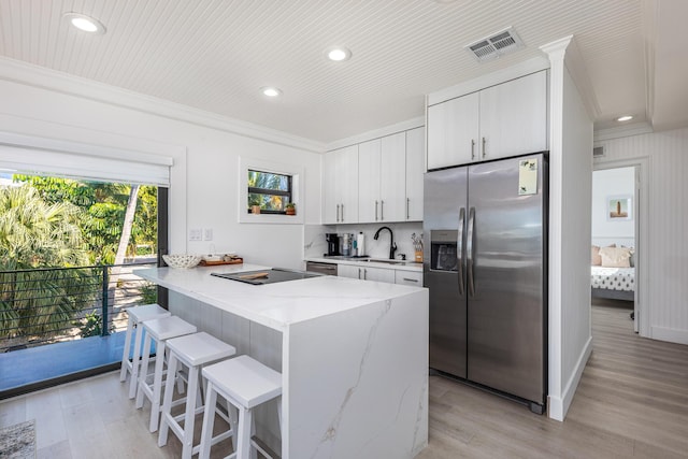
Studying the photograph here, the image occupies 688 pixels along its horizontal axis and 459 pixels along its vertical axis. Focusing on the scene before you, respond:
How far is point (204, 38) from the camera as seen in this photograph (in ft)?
6.61

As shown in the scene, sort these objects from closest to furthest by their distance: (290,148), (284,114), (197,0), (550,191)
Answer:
(197,0), (550,191), (284,114), (290,148)

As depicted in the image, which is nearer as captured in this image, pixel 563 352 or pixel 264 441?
pixel 264 441

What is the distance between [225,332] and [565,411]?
7.62 feet

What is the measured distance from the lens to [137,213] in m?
3.66

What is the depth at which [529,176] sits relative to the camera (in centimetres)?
219

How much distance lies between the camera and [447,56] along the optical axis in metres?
2.23

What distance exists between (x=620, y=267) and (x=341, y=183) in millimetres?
5343

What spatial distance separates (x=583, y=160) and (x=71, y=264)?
5035 millimetres

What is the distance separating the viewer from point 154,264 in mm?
3211

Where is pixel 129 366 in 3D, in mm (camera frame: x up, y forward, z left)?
(-1048, 2512, 1647)

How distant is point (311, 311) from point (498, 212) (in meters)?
1.67

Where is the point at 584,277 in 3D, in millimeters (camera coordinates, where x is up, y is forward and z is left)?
(-430, 2906, -2135)

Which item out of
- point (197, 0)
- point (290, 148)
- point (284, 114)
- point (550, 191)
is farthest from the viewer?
point (290, 148)

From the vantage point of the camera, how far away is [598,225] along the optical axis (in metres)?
6.98

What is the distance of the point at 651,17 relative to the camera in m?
1.72

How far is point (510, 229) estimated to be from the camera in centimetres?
228

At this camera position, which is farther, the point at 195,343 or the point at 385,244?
the point at 385,244

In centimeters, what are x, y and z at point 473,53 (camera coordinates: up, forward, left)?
(118, 219, -87)

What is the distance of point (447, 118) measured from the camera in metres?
2.72

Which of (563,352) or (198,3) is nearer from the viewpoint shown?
(198,3)

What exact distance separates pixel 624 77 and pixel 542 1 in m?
1.39

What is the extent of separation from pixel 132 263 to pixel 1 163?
55.3 inches
